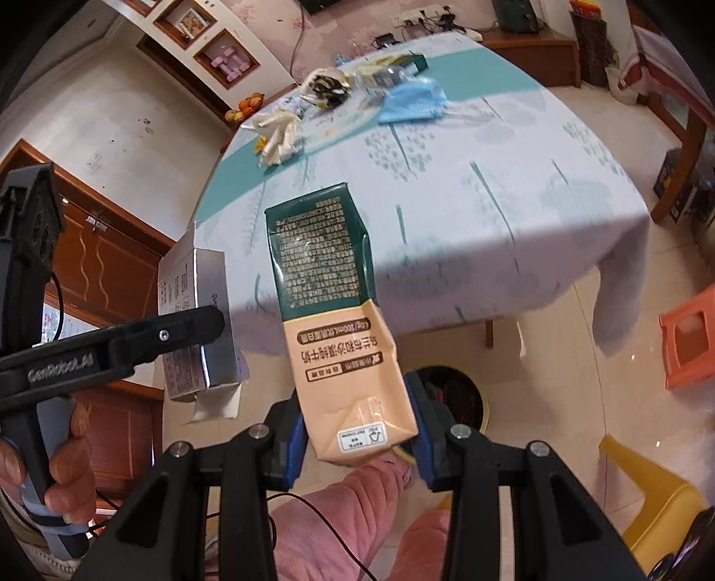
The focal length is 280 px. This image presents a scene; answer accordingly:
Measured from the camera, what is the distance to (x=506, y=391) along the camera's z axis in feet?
2.243

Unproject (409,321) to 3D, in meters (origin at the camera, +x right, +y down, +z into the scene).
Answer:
(0.059, 0.016, 0.314)

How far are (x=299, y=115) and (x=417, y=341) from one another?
2.358 feet

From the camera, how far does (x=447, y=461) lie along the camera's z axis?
0.229 feet

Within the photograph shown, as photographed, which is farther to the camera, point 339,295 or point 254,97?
point 254,97

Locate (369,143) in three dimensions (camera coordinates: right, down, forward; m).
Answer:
(0.013, -0.203, 0.294)

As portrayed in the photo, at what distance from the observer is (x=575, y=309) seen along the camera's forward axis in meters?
0.652

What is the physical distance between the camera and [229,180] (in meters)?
0.464

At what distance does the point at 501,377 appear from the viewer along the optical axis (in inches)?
27.75

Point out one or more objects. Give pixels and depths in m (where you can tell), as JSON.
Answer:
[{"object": "orange stool", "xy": [688, 344]}, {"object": "blue face mask", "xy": [413, 101], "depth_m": 0.261}, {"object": "round dark bin", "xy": [452, 397], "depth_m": 0.697}, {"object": "yellow chair", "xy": [647, 505]}]

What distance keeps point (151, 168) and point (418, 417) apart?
280.2cm

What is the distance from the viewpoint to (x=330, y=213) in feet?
0.343

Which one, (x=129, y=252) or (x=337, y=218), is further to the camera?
(x=129, y=252)

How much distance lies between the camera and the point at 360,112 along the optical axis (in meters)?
0.337

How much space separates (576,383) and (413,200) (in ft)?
2.462

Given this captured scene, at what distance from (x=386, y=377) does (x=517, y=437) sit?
0.770m

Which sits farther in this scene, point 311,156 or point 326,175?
point 311,156

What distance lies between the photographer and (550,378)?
63.1cm
